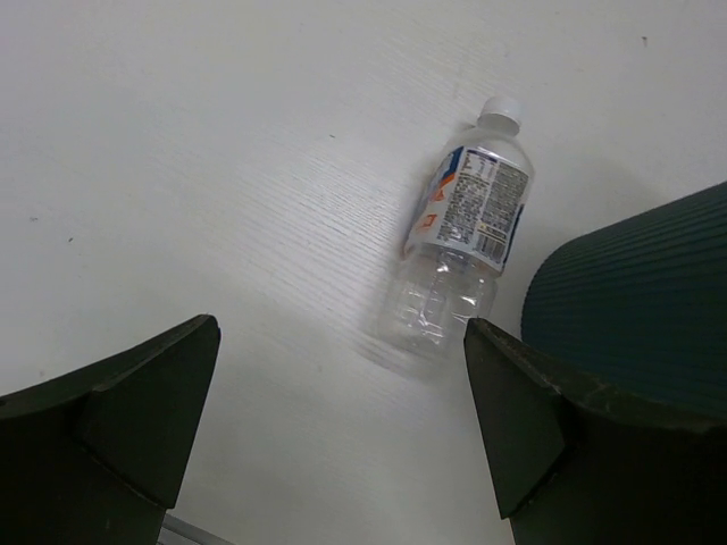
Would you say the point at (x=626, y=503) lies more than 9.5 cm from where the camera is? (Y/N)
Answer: N.
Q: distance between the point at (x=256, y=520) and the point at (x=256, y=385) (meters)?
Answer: 0.093 m.
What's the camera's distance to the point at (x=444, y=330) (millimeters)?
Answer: 287 mm.
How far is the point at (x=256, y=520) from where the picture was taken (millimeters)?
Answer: 309 mm.
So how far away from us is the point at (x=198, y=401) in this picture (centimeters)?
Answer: 13.3 cm.
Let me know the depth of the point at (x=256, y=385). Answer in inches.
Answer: 12.5 in.
